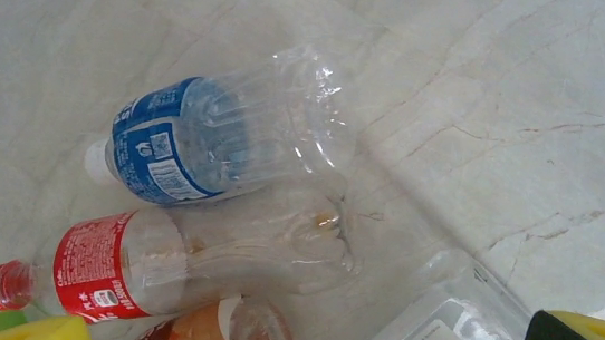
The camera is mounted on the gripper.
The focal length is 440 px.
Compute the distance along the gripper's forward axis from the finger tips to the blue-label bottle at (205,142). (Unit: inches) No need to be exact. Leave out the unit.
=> 5
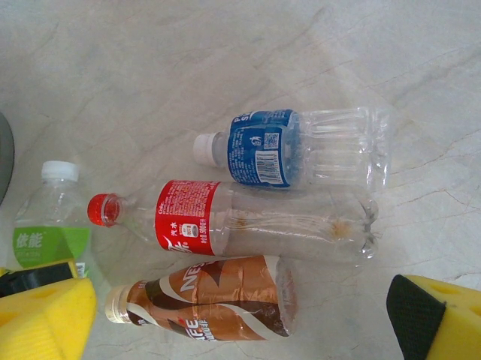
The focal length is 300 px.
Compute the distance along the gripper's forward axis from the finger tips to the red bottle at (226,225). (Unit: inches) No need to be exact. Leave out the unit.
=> 5
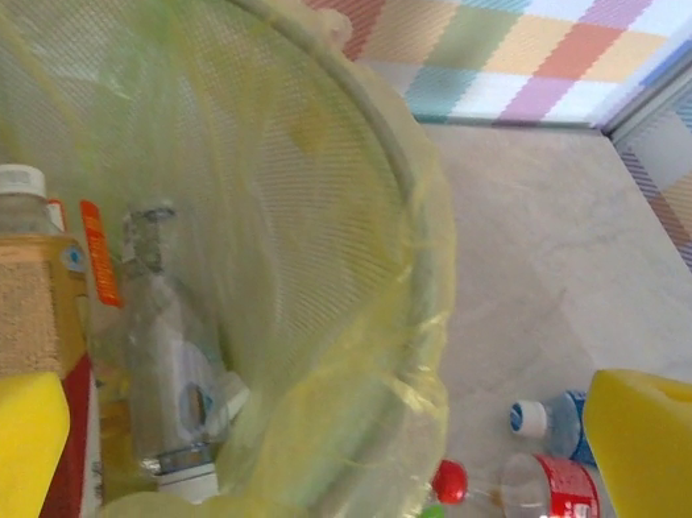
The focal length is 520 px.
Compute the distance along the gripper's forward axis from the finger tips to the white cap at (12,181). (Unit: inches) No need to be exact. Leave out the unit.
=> 7
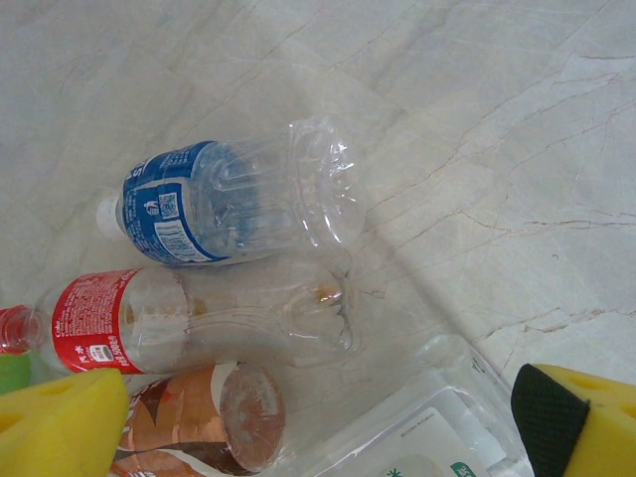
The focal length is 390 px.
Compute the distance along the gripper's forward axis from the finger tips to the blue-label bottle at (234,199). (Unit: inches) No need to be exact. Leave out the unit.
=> 4
